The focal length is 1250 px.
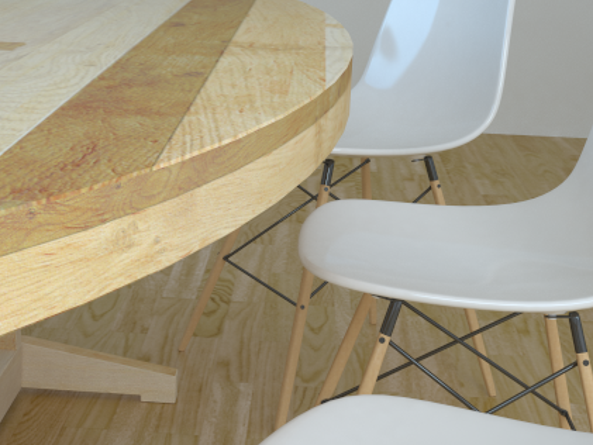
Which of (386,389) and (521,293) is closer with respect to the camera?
(521,293)

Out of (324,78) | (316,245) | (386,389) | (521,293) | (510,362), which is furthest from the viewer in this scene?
(510,362)

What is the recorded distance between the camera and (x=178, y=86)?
3.41 ft

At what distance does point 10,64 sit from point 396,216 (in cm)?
71

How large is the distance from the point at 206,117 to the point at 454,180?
10.3 ft

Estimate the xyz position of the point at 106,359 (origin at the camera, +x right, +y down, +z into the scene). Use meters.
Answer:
(-0.33, 0.24, 2.20)

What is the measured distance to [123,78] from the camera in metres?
1.07

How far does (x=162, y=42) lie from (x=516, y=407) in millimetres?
1218

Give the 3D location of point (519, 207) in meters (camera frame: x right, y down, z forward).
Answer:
(0.30, -0.02, 1.72)

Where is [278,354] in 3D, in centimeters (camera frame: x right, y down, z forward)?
(-4, 25, 247)

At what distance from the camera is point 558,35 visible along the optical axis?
4.72 m

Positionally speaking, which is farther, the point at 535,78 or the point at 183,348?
the point at 535,78

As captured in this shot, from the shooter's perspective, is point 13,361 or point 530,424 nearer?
point 530,424

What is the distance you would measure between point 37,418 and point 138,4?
0.78m

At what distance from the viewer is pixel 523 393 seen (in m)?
1.46

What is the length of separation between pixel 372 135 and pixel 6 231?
1.73 metres

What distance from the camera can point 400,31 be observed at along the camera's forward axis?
2.45 m

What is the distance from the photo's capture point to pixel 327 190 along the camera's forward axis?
2.14 metres

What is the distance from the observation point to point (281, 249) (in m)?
3.16

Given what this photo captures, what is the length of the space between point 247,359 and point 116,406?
331 millimetres

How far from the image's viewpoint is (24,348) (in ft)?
7.19

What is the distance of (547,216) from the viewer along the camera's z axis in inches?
66.5

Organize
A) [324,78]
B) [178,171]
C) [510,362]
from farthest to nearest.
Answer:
1. [510,362]
2. [324,78]
3. [178,171]
